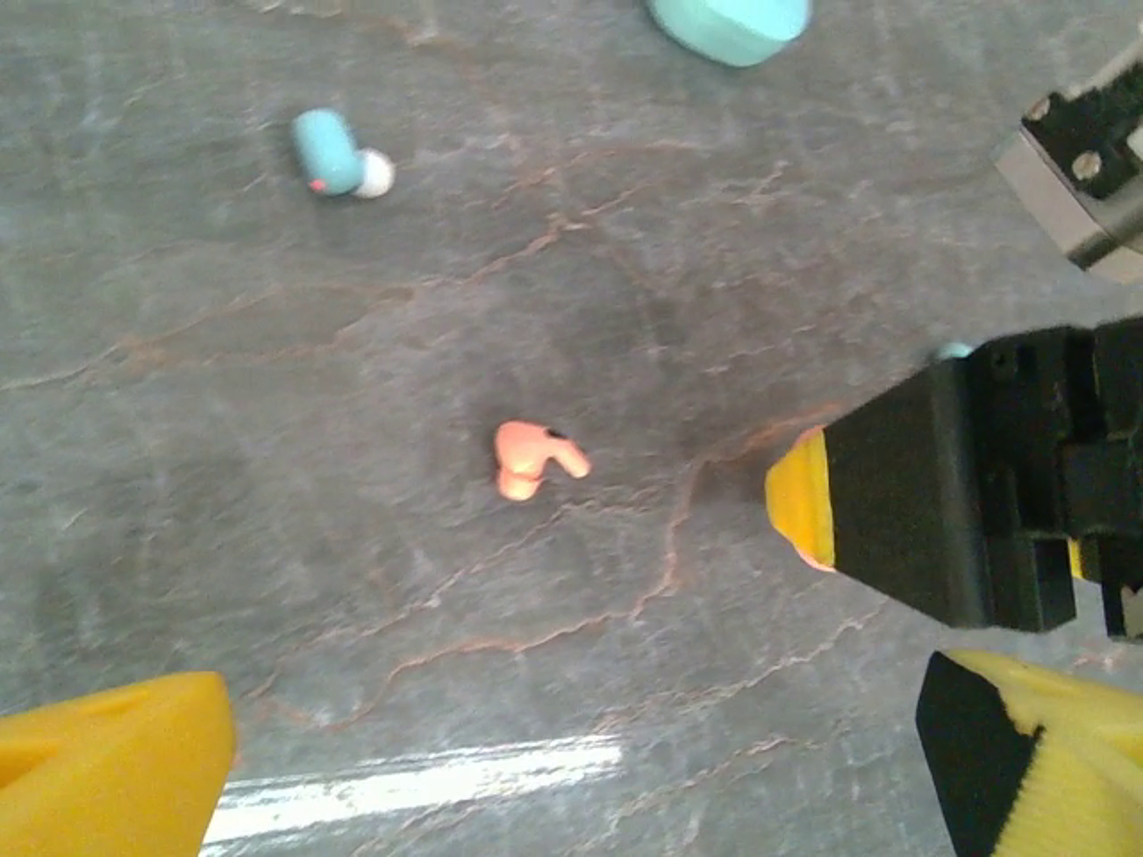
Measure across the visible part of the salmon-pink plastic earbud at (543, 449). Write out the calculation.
Physical size ≈ 2.3 cm
Edges: (496, 469), (571, 439)
Apparent size = √((571 − 496)² + (469 − 439)²) = 81 px
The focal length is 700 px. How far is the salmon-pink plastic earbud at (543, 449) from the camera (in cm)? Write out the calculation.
Depth = focal length × physical size / apparent size = 700 × 2.3 / 81 = 19.9 cm
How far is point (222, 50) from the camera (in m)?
0.182
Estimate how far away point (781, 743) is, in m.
0.251
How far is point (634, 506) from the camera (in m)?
0.230
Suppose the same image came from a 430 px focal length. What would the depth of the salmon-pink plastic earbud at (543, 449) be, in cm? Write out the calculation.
Depth = focal length × physical size / apparent size = 430 × 2.3 / 81 = 12.2 cm
